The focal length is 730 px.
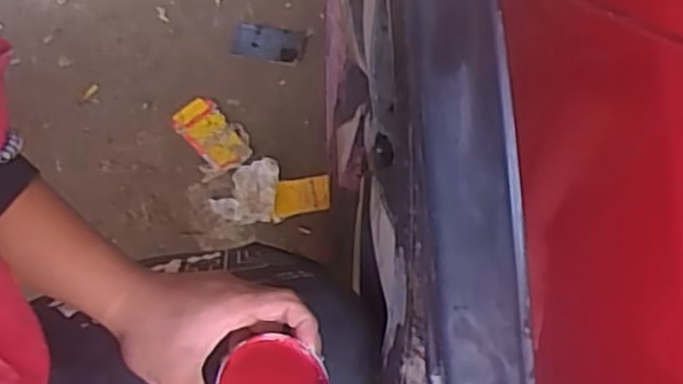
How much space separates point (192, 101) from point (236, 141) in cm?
10.8

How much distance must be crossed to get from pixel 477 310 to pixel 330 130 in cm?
70.8

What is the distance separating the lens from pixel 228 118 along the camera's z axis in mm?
1158

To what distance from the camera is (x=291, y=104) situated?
1.173 m

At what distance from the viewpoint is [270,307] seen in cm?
52.9

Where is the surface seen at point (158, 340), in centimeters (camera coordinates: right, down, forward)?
(-12.8, 10.4, 51.0)

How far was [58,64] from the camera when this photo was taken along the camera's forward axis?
3.899 feet

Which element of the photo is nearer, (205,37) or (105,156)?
(105,156)

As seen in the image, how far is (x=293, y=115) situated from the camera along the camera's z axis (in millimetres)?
1159

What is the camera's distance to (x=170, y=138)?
3.722 feet

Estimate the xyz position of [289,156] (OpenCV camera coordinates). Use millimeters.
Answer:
(-80, -53, 1113)

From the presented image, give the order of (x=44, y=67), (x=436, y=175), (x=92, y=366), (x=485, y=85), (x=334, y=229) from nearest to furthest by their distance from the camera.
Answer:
(x=485, y=85), (x=436, y=175), (x=92, y=366), (x=334, y=229), (x=44, y=67)

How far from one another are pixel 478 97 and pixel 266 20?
1035 mm

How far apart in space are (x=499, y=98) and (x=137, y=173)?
0.902 meters

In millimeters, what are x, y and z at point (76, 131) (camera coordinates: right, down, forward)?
(-409, -93, 1127)

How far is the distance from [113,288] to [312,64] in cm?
75.9

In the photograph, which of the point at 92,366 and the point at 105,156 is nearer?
the point at 92,366

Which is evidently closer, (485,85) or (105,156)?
(485,85)

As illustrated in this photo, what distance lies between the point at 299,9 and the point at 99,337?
0.850 metres

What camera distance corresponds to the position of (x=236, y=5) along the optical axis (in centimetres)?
127.7

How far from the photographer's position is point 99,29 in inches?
48.27

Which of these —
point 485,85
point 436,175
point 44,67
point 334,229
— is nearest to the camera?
point 485,85

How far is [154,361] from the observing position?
19.97 inches
